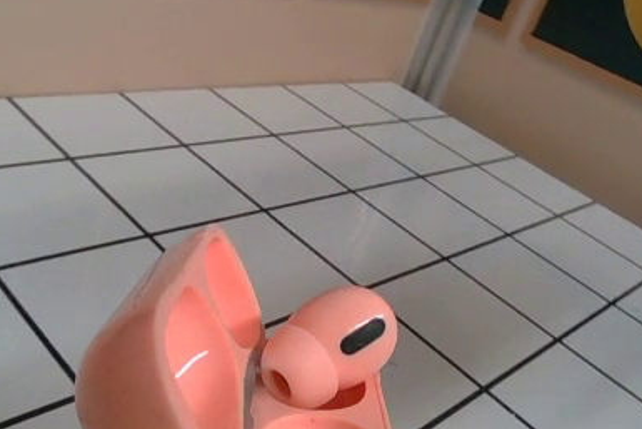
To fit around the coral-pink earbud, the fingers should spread 14 mm.
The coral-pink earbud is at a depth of 95 mm.
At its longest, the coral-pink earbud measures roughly 22 mm.
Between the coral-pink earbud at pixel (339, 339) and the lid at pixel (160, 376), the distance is 39 mm.
